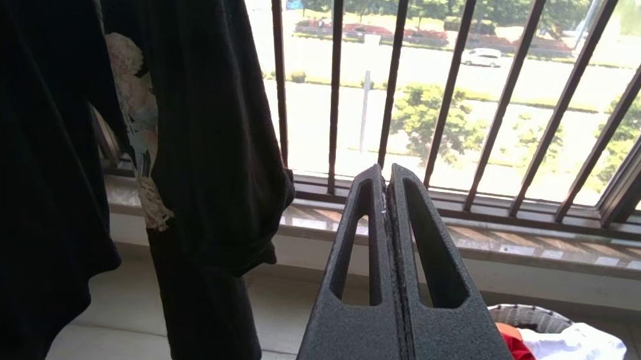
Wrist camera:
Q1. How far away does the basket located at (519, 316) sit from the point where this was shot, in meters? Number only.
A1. 0.942

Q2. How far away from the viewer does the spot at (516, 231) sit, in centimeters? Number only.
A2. 115.7

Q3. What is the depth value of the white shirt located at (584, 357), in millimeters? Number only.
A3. 827

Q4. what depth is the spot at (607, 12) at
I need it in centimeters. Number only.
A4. 78.9

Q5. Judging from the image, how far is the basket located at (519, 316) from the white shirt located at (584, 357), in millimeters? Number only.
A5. 152

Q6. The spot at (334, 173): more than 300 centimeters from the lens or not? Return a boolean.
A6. false

